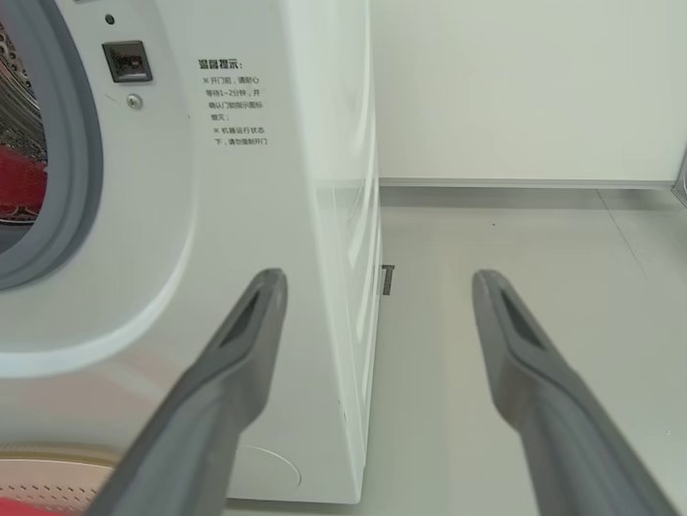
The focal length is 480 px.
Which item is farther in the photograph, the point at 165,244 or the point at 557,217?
the point at 557,217

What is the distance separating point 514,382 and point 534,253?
2.691 ft

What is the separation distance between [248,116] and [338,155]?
99mm

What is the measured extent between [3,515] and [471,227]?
0.79 metres

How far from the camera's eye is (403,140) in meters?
0.88

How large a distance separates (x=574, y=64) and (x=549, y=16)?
9.3 centimetres

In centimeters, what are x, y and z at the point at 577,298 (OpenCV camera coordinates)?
(36.8, 6.4, 74.0)

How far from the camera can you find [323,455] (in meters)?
0.42

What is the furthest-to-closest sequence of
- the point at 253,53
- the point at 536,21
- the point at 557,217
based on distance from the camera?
the point at 557,217 → the point at 536,21 → the point at 253,53

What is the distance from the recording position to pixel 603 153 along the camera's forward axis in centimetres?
84.5

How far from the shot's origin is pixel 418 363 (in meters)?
0.66

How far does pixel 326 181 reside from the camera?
11.00 inches

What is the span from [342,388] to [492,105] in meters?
0.63

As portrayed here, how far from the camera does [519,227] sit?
90.8cm

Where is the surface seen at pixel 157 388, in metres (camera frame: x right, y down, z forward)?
(-0.146, 0.102, 0.382)

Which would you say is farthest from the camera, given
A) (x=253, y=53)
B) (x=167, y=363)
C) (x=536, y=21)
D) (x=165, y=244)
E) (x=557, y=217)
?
(x=557, y=217)

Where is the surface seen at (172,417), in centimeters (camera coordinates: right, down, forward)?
(-2.4, 2.3, 6.9)

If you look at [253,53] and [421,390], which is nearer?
[253,53]

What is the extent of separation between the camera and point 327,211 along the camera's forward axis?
0.940 feet

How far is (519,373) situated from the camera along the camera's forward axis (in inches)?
3.09

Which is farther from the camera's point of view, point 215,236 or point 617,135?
point 617,135

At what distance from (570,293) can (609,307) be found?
60mm

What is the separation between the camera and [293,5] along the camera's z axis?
209 mm
